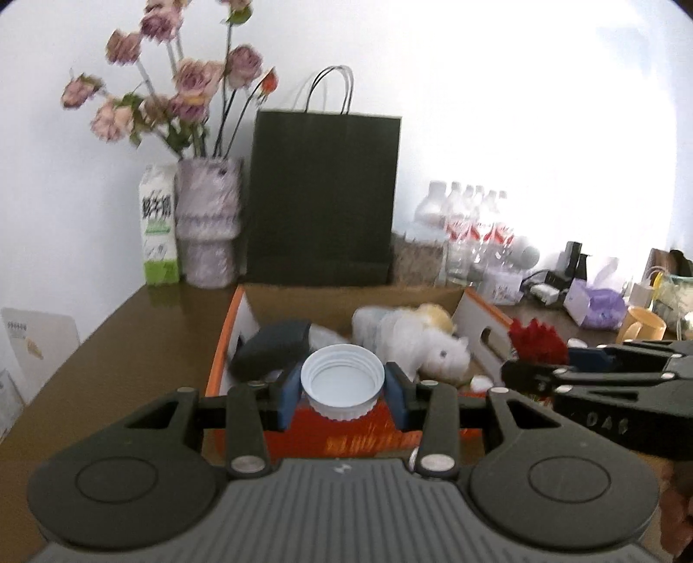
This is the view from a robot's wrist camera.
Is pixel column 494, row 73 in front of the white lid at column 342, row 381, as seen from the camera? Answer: No
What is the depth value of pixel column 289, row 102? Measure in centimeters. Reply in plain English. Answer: Relative to the camera, pixel column 289, row 102 sits at a depth of 56.3 centimeters.
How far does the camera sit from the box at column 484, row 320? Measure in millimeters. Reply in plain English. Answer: The depth of the box at column 484, row 320 is 411 millimeters.
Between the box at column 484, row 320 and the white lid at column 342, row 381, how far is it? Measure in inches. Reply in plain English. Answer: The vector from the white lid at column 342, row 381 to the box at column 484, row 320 has a length of 12.9 inches.
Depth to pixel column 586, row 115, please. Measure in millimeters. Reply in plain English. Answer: The camera is separated from pixel column 586, row 115 by 599 millimeters.
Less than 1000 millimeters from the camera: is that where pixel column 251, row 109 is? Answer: Yes
